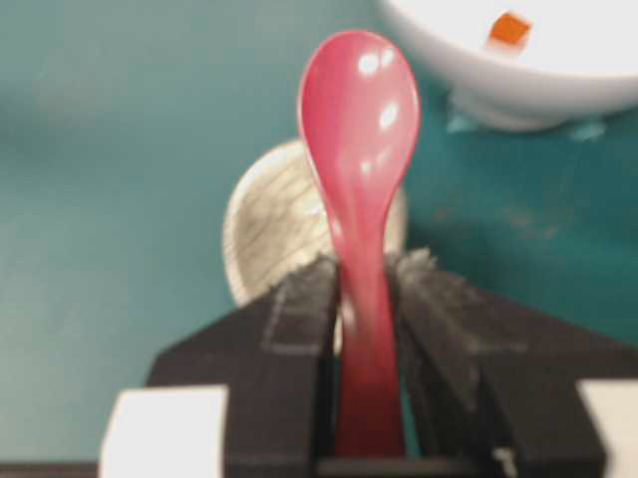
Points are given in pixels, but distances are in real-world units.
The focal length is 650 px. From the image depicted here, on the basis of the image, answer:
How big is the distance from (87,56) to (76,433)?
18.8 centimetres

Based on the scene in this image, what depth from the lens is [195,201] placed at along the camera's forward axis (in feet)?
0.877

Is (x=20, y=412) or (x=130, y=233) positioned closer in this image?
(x=20, y=412)

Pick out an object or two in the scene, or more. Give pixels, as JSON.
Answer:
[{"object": "spoon", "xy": [358, 128]}]

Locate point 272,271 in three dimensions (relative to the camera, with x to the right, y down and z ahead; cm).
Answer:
(-1.5, 0.8, 23.6)

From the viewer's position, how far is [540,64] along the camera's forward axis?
209mm

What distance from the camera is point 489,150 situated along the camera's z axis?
0.279 m

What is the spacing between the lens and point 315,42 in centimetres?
31.9

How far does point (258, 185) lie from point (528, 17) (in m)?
0.164

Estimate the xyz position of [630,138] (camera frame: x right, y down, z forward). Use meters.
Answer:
(0.138, -0.048, 0.282)

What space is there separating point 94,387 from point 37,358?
25 mm

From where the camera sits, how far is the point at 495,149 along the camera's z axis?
11.01 inches

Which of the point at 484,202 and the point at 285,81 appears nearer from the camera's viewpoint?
the point at 484,202

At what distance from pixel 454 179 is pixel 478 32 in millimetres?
80

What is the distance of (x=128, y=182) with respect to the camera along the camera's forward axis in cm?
27.3

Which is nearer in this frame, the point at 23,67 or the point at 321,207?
the point at 321,207

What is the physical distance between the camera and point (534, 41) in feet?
0.982

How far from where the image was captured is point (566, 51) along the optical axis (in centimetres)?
29.4
